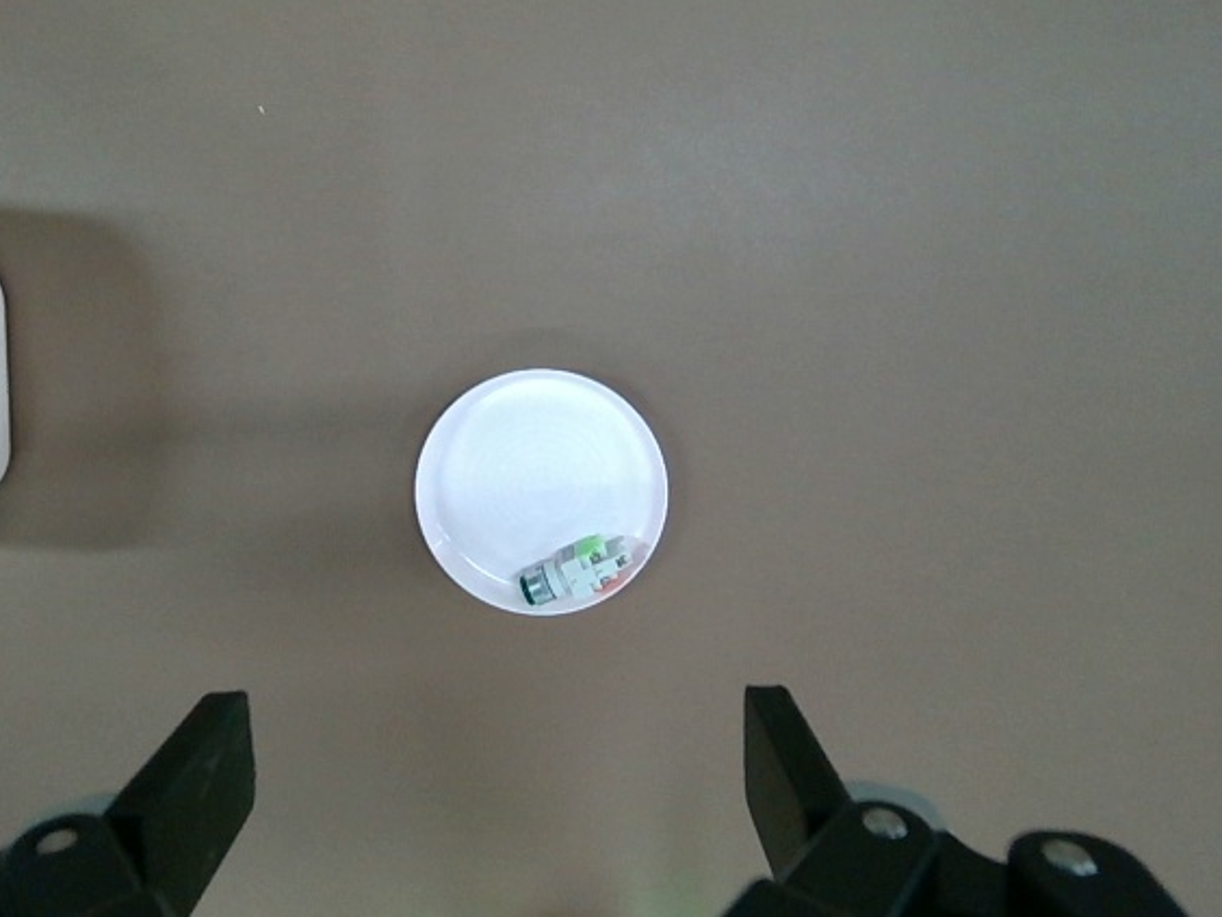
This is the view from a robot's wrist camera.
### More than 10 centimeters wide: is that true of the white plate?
Yep

